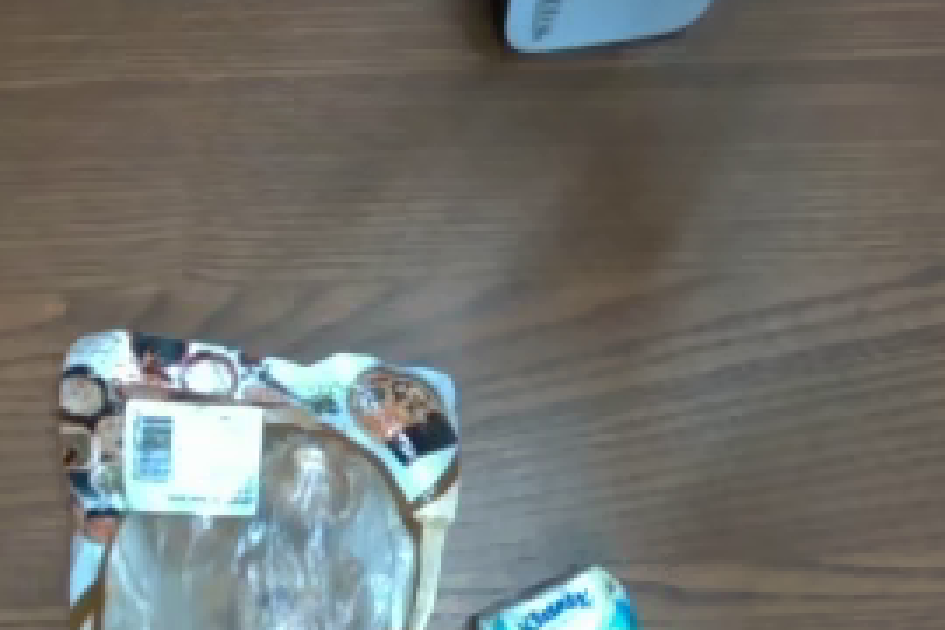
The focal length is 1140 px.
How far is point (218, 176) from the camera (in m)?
0.459
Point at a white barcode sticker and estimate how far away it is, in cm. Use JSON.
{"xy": [190, 439], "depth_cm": 41.0}
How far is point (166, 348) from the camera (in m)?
0.418
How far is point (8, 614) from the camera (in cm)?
42.9
